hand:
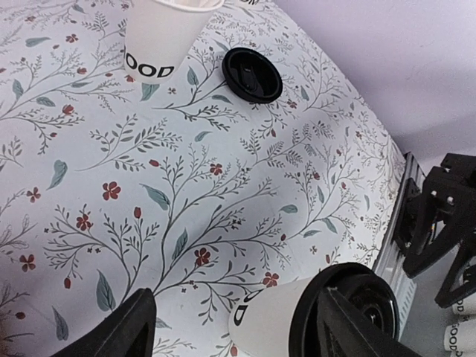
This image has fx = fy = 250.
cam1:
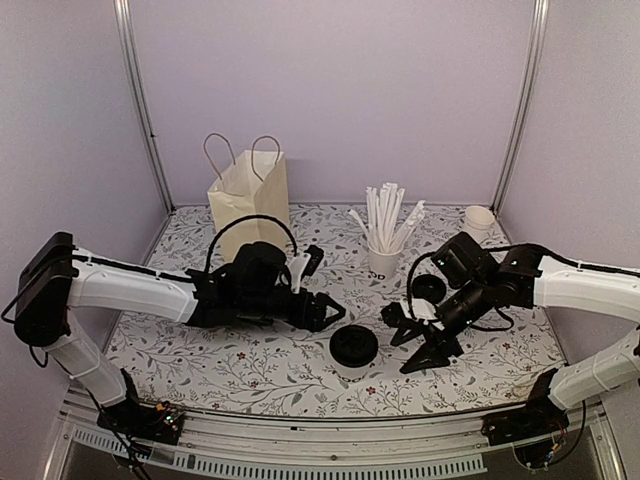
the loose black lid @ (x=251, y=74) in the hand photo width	0.09 m
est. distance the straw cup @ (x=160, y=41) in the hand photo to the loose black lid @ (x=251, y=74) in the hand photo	0.16 m
